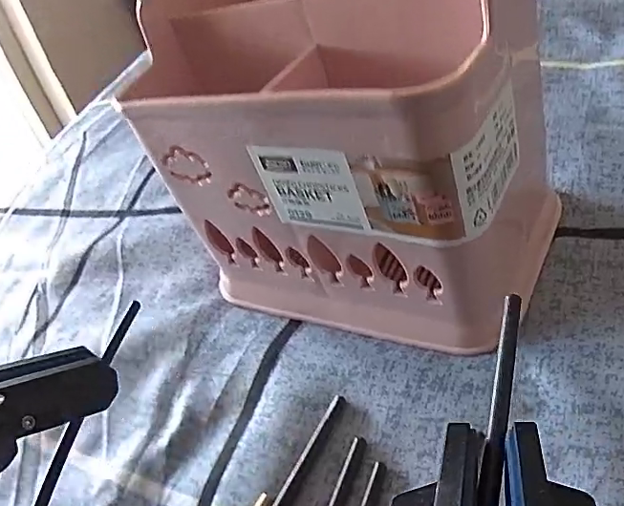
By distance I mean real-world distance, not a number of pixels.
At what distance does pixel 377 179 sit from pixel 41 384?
125 millimetres

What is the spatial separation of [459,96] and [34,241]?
354 mm

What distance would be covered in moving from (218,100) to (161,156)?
0.056 m

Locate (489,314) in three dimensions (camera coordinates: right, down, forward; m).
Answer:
(0.063, 0.022, 0.203)

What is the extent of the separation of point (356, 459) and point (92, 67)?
4.743 feet

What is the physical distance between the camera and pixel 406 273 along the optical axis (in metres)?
0.205

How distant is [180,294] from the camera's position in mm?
294

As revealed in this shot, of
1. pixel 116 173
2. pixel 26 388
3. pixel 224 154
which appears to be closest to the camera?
pixel 26 388

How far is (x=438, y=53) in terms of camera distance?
0.177 meters

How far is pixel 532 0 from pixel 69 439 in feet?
0.834

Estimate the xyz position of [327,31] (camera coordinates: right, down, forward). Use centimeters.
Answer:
(0.2, -7.8, 19.8)

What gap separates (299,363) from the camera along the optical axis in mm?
232

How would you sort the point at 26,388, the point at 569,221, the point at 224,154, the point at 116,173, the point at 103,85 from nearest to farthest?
1. the point at 26,388
2. the point at 224,154
3. the point at 569,221
4. the point at 116,173
5. the point at 103,85

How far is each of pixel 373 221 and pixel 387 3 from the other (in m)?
0.071

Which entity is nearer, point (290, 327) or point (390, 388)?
point (390, 388)

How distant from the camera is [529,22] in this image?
0.580ft

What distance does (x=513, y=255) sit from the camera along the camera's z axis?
204mm

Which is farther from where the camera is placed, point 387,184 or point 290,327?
point 290,327

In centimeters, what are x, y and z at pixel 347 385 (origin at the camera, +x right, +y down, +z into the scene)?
(1.2, 4.9, 21.7)

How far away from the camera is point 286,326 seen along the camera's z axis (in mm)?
253

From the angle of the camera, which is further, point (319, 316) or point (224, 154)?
point (319, 316)

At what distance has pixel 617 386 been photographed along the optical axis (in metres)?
0.172

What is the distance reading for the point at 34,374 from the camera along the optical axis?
0.578 feet
